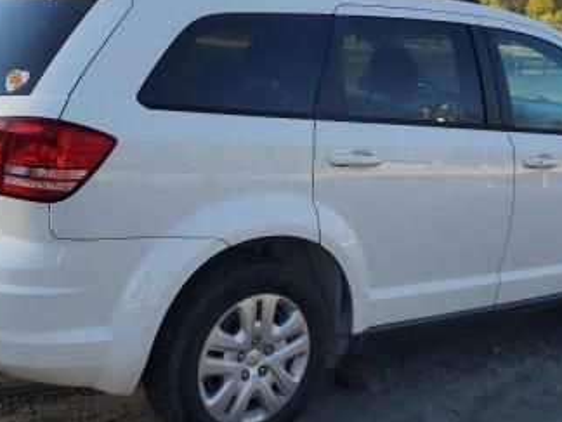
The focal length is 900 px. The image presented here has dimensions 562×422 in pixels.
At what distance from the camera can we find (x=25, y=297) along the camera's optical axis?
315 centimetres

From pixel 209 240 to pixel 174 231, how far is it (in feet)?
0.47

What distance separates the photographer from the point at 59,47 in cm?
331

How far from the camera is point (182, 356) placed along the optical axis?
346 cm

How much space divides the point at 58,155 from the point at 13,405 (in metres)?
1.48

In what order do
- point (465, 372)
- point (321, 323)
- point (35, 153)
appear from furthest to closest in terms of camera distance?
point (465, 372) > point (321, 323) > point (35, 153)

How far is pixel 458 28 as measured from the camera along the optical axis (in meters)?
4.40

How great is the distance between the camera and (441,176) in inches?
163

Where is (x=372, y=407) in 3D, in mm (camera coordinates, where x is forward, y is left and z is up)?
(4293, -436, -938)

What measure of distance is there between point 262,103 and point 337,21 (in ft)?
1.96

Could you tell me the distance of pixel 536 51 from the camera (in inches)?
188

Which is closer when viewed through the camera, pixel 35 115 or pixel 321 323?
pixel 35 115

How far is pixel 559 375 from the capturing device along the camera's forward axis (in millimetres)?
4837

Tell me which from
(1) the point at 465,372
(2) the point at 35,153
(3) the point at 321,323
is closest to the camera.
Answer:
(2) the point at 35,153

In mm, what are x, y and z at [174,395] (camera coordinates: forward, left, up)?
(3483, 411, -709)

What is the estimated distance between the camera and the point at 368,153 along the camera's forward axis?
387 cm

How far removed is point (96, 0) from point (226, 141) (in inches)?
28.0

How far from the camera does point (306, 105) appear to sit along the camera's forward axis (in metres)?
3.74

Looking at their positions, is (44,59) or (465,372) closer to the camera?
(44,59)

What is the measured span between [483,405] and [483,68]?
1662mm

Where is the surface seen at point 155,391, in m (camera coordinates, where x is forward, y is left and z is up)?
(3.53, 0.49, -0.70)

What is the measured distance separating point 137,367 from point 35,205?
2.39ft
